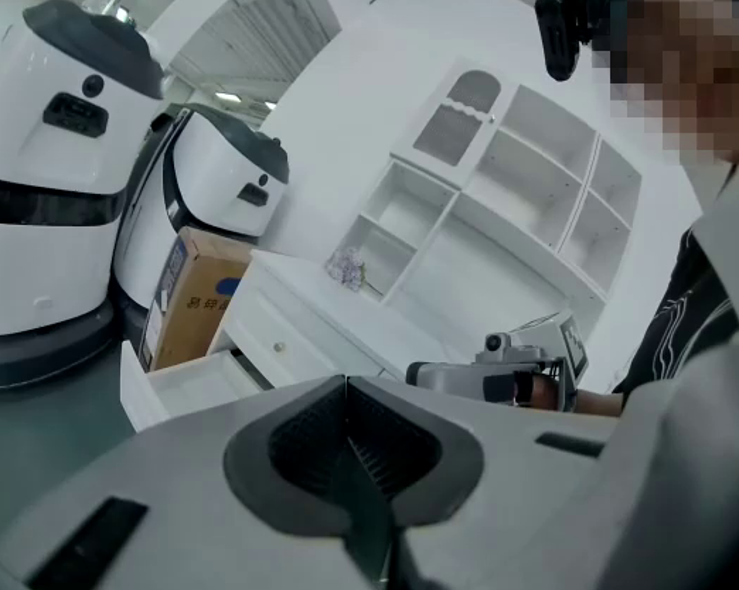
- Relative to the camera, is point (153, 350) nearer than point (283, 84)?
= yes
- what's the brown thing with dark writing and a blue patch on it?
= a cardboard box
- For point (180, 289) and point (289, 78), which is farther from the camera?
= point (289, 78)
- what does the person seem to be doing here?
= they seem to be holding a gripper device near a white cabinet with a drawer pulled open, maybe to work the drawer.
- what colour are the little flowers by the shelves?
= they're a pale purple.
